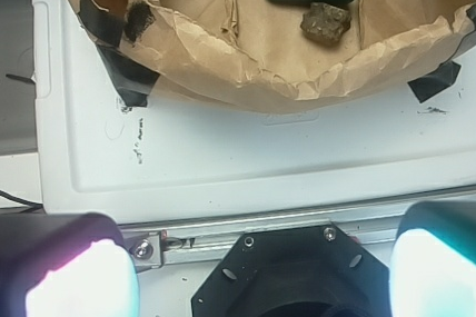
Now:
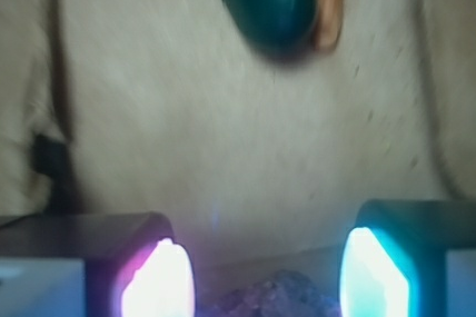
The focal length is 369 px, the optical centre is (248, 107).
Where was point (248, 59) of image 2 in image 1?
[300, 16]
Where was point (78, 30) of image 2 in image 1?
[242, 0]
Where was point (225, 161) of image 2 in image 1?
[289, 48]
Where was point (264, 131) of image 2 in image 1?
[303, 40]
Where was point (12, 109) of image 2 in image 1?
[217, 23]
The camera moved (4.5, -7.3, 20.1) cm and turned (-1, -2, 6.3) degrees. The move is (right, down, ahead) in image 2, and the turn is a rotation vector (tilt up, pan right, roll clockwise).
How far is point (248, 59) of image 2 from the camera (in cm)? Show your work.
Match in image 1: (300, 16)
Lens distortion: small
Corrected for the turn = (300, 16) rotated by (1, 2, -6.3) degrees = (303, 3)
Parallax in y = 3 − 59 = -56 px
Pixels from centre = 3 − 107 = -104 px
Depth = (focal length × move down − pixels from centre × move ahead) ÷ parallax = (369 × (-7.3) − (-104) × 20.1) ÷ (-56) = (-2693.7 − (-2090.4)) ÷ (-56) = -603.3 ÷ (-56) = 10.8 cm
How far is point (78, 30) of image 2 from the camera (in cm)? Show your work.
Match in image 1: (242, 0)
Lens distortion: small
Corrected for the turn = (242, 0) rotated by (1, 2, -6.3) degrees = (243, -6)
Parallax in x = 243 − 78 = 165 px
Pixels from centre = 243 − 248 = -5 px
Depth = (focal length × move right − pixels from centre × move ahead) ÷ parallax = (369 × 4.5 − (-5) × 20.1) ÷ 165 = (1660.5 − (-100.5)) ÷ 165 = 1761 ÷ 165 = 10.7 cm
